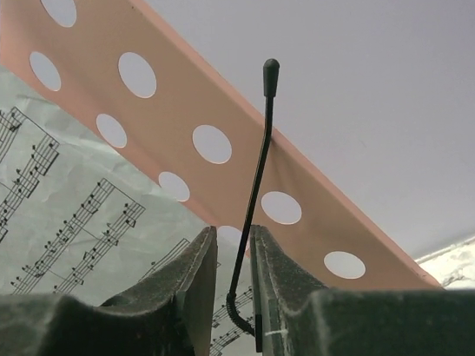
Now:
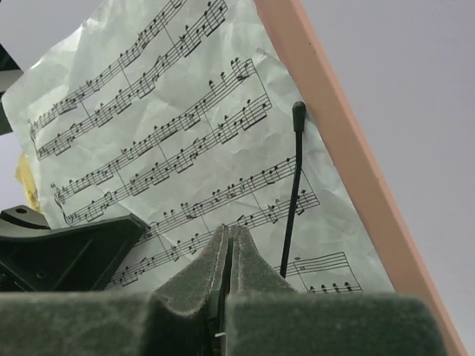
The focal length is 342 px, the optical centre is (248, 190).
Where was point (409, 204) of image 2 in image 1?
[365, 111]
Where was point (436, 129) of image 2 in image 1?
[364, 29]
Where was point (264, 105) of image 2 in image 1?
moved
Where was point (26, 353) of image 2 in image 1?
on the gripper
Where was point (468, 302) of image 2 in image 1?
[449, 182]
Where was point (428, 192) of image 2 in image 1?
[379, 93]
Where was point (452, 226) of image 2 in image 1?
[412, 117]
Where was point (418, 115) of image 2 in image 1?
[342, 21]
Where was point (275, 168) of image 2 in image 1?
moved
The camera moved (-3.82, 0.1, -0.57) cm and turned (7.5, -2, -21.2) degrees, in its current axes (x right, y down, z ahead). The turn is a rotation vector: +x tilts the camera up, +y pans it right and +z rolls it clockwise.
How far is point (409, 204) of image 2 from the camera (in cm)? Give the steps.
Same point in image 1: (365, 111)
Lens distortion: small
Corrected for the turn = (365, 111) rotated by (-7.5, 2, 21.2) degrees = (389, 205)
Disparity in x = 389 − 409 = -20 px
Pixels from centre = 389 − 248 = 141 px
Depth = (focal length × move right − pixels from centre × move ahead) ÷ disparity = (342 × (-3.82) − 141 × (-0.57)) ÷ (-20) = (-1306.44 − (-80.37)) ÷ (-20) = -1226.07 ÷ (-20) = 61.3 cm
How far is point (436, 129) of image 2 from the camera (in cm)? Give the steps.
Same point in image 1: (364, 29)
Lens distortion: small
Corrected for the turn = (364, 29) rotated by (-7.5, 2, 21.2) degrees = (413, 130)
Disparity in x = 413 − 436 = -23 px
Pixels from centre = 413 − 248 = 165 px
Depth = (focal length × move right − pixels from centre × move ahead) ÷ disparity = (342 × (-3.82) − 165 × (-0.57)) ÷ (-23) = (-1306.44 − (-94.05)) ÷ (-23) = -1212.39 ÷ (-23) = 52.7 cm
